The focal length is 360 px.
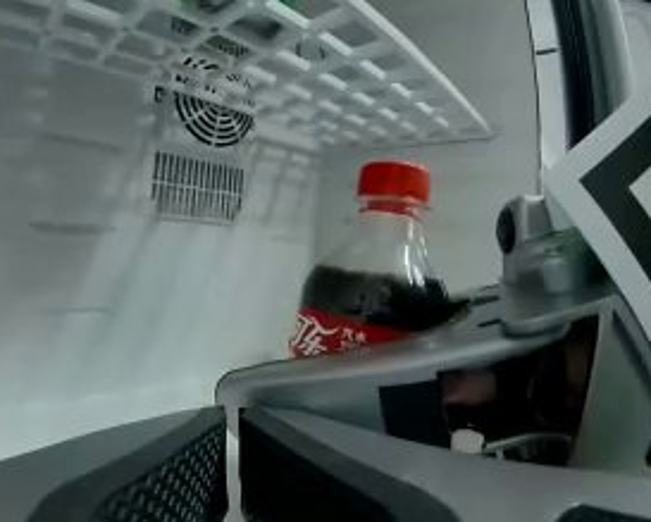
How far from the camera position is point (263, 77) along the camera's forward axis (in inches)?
8.21

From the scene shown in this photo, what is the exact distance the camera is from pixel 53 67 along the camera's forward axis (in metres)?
0.169

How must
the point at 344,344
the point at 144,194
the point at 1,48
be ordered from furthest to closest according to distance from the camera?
the point at 144,194 → the point at 1,48 → the point at 344,344

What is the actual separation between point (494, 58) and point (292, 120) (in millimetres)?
194

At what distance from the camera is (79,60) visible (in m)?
0.167

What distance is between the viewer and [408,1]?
12.53 inches

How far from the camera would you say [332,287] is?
0.128 m

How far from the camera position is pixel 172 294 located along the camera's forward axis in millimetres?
266

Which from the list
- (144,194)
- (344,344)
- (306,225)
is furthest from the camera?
(306,225)

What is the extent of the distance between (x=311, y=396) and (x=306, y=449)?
1.6 cm

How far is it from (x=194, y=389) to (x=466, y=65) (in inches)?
15.10

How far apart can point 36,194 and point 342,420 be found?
21.8 centimetres

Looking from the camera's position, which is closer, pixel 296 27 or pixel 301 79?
pixel 296 27

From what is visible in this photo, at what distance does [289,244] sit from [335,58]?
206 millimetres

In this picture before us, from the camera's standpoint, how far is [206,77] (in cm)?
21.1

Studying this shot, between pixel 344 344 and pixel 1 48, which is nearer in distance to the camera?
pixel 344 344

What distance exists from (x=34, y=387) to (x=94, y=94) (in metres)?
0.210

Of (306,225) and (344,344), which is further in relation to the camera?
(306,225)

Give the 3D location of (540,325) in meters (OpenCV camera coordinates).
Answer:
(0.051, 0.015, 0.083)

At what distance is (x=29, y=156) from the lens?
169mm

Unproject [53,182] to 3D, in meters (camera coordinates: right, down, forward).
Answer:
(-0.172, -0.049, 0.184)

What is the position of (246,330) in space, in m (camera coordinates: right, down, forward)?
(-0.072, 0.066, 0.331)

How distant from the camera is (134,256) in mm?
236
